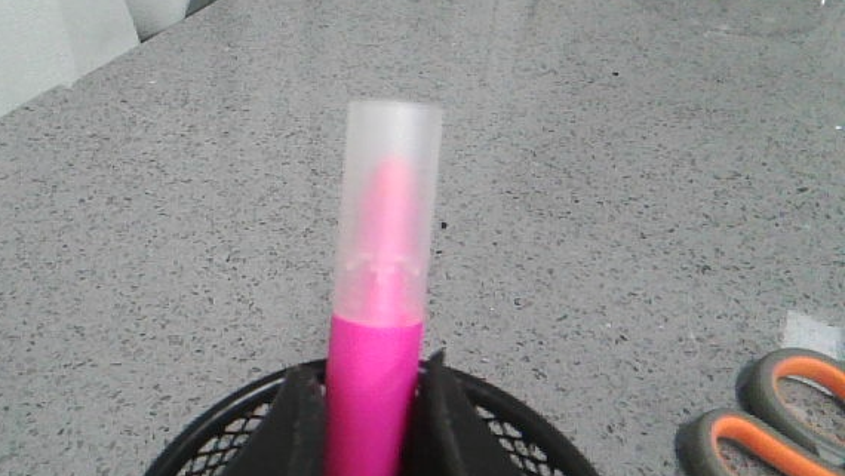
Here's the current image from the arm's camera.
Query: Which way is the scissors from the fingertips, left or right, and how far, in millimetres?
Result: 139 mm right, more or less.
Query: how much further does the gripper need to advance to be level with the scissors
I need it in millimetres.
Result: Roughly 95 mm ahead of the tips.
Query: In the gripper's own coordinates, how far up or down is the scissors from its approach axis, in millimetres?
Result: Just 81 mm down.
